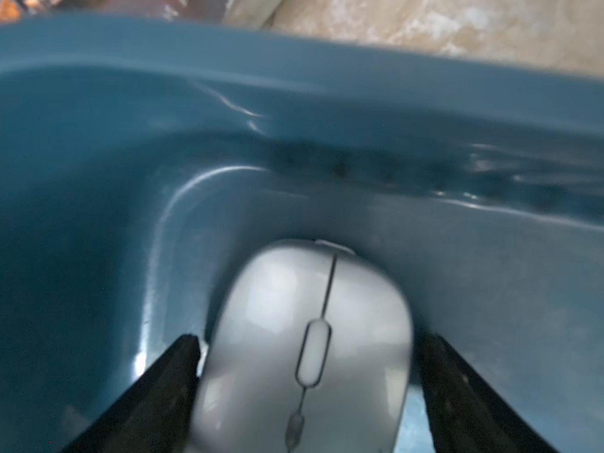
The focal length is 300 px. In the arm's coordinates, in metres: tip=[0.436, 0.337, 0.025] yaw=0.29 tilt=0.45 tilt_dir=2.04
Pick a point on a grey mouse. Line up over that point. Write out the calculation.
Grey mouse: pixel (305, 337)
Going straight down, the gripper lands at: (312, 355)
Offset right in the image ≈ -0.001 m
Offset up in the image ≈ 0.014 m
Image right, in the arm's axes = (cos(yaw), sin(yaw)) = (cos(0.29), sin(0.29)) = (0.958, 0.286)
Image up, in the arm's axes = (-sin(yaw), cos(yaw)) = (-0.286, 0.958)
Move = offset right × image right + offset up × image up = -0.001 × (0.958, 0.286) + 0.014 × (-0.286, 0.958) = (-0.005, 0.013) m
Goal = tip + move = (0.436, 0.337) + (-0.005, 0.013) = (0.431, 0.350) m
Distance to move = √((-0.005)² + 0.013²) = 0.014 m
Lined up before the move (within 0.02 m)? 0.014 < 0.02, so yes
